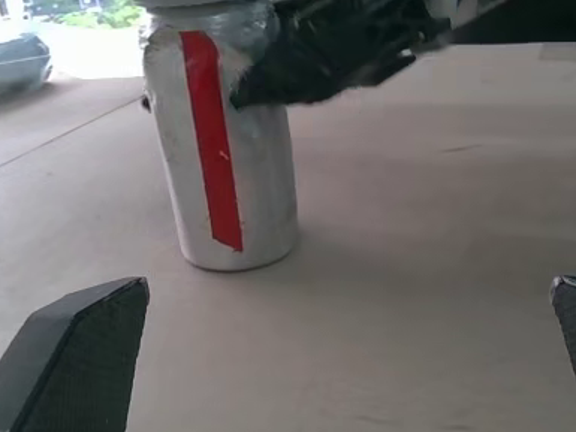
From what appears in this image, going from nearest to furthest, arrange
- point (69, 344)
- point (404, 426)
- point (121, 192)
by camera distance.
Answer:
point (69, 344)
point (404, 426)
point (121, 192)

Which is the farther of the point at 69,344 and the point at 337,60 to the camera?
the point at 337,60

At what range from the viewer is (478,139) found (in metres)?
0.342

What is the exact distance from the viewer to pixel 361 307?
0.198 meters

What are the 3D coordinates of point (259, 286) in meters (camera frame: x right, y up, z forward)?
(-0.010, -0.026, 0.215)

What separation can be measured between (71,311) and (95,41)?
2.162 ft

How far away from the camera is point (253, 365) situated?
0.174 metres

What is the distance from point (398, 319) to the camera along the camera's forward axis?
19.0 cm

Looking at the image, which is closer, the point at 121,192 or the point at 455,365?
the point at 455,365

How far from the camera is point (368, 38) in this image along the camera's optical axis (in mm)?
220

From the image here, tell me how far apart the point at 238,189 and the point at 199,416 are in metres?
0.096

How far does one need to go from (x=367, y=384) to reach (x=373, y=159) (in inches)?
7.13

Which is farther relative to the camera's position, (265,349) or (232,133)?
(232,133)

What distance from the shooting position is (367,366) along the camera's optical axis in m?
0.170

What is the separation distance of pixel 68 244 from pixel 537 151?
0.793ft

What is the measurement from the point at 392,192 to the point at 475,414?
14.8cm

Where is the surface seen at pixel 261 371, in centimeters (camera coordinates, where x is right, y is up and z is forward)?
(-0.8, -4.6, 17.1)

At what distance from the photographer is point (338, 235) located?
0.806 feet

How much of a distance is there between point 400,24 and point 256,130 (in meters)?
0.066

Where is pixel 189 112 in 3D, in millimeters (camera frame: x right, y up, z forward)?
(-36, 37, 218)

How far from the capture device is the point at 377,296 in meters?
0.203

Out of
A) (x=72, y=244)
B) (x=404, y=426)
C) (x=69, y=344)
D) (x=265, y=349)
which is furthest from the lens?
(x=72, y=244)

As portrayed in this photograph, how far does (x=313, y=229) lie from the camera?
0.829 feet
